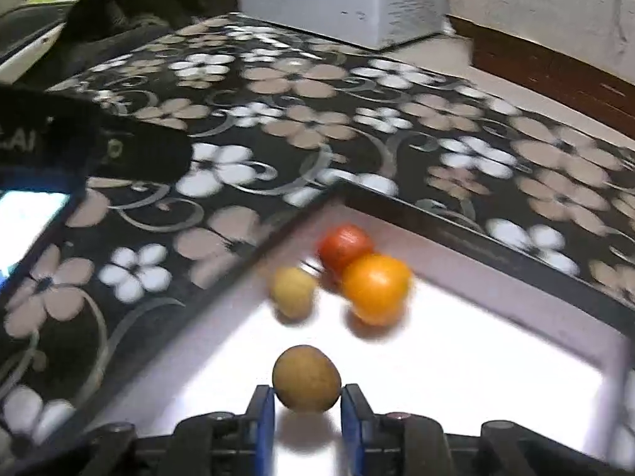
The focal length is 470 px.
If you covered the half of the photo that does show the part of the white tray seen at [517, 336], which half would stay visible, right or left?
left
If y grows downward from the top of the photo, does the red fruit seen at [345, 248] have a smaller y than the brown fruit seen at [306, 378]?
yes
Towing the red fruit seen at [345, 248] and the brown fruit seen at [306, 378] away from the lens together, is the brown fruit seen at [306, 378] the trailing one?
yes
